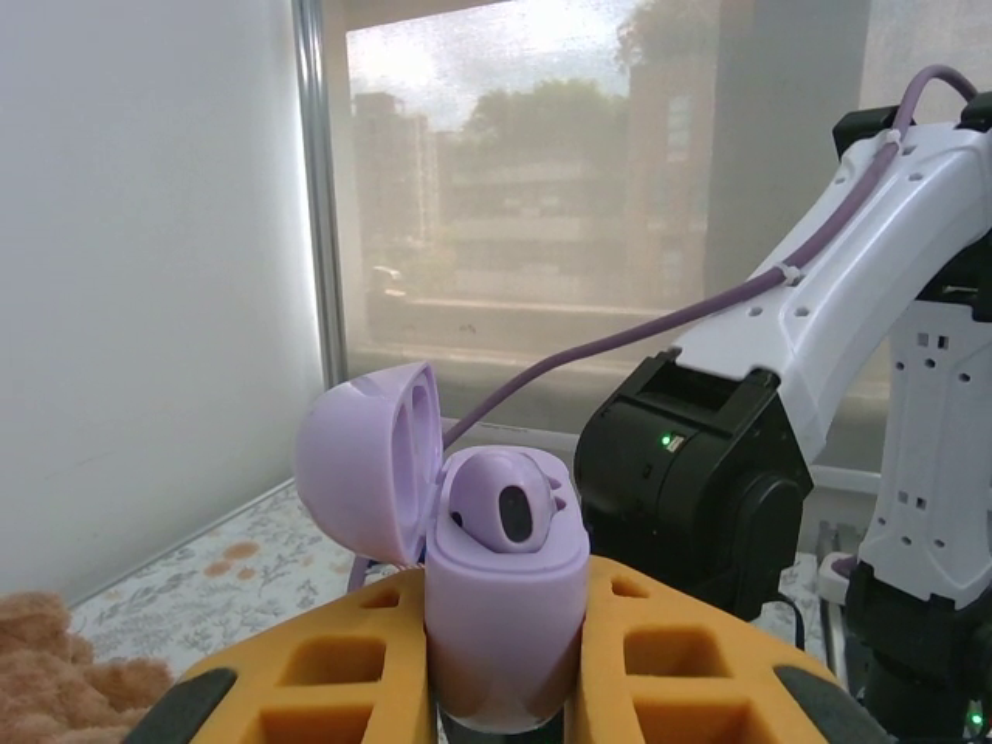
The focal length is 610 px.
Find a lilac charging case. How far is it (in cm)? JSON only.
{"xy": [504, 613], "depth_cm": 6.7}
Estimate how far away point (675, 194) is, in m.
0.79
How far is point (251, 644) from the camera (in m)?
0.07
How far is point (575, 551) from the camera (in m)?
0.07
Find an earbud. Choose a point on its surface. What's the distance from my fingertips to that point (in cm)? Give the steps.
Where the fingertips would meet: at (501, 599), depth ≈ 9.3 cm
Earbud: at (501, 502), depth ≈ 7.0 cm
Ahead = object depth - fingertip depth = 7.0 - 9.3 = -2.3 cm
Right of the fingertips ≈ -0.1 cm
Down from the fingertips ≈ -2.0 cm
Straight-line distance = sqrt(ahead^2 + right^2 + down^2) = sqrt((-2.3)^2 + (-0.1)^2 + (-2.0)^2) = 3.0 cm
